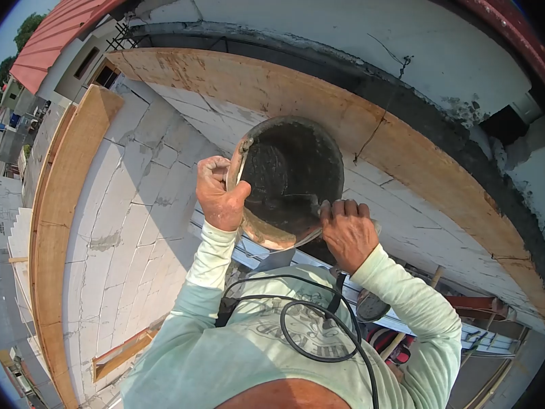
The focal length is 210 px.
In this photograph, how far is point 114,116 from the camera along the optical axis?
0.56 metres

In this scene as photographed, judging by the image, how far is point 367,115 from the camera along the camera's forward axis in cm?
27.9

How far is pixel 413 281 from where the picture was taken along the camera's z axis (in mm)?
249

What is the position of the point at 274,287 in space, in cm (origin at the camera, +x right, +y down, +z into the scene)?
(0.5, 19.4, 46.2)

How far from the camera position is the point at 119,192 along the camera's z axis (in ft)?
2.62

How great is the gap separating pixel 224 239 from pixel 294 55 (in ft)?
1.23

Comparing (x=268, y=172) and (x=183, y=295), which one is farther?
(x=268, y=172)

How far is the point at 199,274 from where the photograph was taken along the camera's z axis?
32.0 centimetres

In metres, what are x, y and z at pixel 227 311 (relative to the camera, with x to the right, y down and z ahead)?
(-0.101, 0.244, 0.423)

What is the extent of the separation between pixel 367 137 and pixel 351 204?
126 millimetres

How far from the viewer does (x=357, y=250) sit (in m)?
0.29

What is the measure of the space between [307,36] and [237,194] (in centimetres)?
31.4

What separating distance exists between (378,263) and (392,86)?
0.983 ft

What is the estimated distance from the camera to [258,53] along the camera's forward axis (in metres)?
0.38

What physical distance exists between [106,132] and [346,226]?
84.6 cm

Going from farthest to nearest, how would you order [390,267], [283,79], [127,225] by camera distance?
[127,225] > [283,79] > [390,267]

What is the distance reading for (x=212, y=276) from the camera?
330 mm

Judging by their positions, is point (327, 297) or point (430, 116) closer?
point (430, 116)

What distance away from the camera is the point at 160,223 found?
1.30 m

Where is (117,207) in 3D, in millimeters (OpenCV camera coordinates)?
(-765, 14, 824)

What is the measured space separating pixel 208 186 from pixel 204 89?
324 millimetres

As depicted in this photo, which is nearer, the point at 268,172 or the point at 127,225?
the point at 268,172

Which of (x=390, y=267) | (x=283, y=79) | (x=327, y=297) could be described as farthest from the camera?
(x=327, y=297)
